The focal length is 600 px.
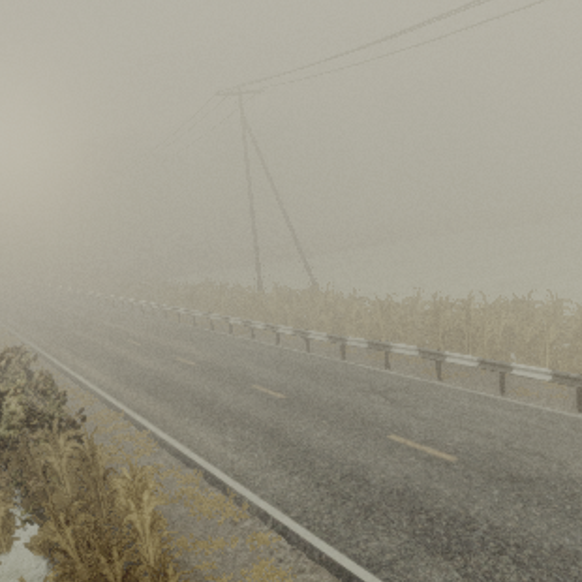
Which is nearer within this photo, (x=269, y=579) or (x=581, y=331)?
(x=269, y=579)

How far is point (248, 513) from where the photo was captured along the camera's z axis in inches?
432

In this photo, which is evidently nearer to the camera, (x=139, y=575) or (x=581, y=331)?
(x=139, y=575)

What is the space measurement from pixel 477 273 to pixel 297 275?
1702cm

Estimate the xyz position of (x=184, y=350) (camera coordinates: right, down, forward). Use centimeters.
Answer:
(-446, 249, 2435)

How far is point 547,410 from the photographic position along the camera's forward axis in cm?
1452

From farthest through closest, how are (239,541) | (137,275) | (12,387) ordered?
(137,275) > (12,387) > (239,541)

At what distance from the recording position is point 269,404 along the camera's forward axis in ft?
53.7

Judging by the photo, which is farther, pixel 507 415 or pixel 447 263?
pixel 447 263

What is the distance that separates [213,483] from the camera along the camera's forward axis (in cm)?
1230

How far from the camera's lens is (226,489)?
39.1 feet

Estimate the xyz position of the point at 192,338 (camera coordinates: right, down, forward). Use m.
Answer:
(-4.53, 2.21, 26.63)

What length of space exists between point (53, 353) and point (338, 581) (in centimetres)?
2221

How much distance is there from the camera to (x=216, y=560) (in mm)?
9549

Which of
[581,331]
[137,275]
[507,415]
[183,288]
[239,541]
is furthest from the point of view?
[137,275]

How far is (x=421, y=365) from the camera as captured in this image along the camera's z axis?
19.6 m
